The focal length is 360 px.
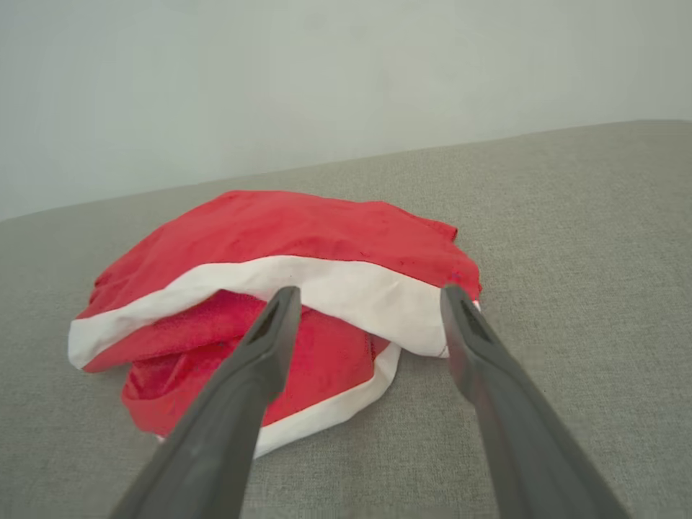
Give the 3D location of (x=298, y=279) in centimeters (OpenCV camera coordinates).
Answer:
(-2.4, 1.0, 18.5)

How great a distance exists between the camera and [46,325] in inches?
11.63

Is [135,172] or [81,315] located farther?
[135,172]

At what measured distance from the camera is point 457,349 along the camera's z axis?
0.09 meters

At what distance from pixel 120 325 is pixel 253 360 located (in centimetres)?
16.7

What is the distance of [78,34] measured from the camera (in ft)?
1.63

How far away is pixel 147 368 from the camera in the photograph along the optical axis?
0.20 meters

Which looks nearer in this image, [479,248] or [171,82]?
[479,248]

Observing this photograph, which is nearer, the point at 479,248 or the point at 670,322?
the point at 670,322

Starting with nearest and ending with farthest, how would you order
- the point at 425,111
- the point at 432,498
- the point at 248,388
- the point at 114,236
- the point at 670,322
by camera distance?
the point at 248,388, the point at 432,498, the point at 670,322, the point at 114,236, the point at 425,111

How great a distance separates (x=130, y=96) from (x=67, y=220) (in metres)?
0.22

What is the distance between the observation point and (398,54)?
45.8cm

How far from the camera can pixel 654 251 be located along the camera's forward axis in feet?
0.70

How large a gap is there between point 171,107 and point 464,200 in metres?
0.48

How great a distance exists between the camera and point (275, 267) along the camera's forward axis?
0.609 feet

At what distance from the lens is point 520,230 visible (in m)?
0.25

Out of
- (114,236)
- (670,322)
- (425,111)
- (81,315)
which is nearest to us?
(670,322)

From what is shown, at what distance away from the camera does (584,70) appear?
434mm

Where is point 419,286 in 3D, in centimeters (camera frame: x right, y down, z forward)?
(3.8, 1.4, 18.0)

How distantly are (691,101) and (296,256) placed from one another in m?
0.61

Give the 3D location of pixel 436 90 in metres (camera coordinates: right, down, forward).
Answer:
(0.126, -0.236, 0.480)

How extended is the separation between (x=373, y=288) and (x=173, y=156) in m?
0.55

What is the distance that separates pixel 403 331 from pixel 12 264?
1.456 feet
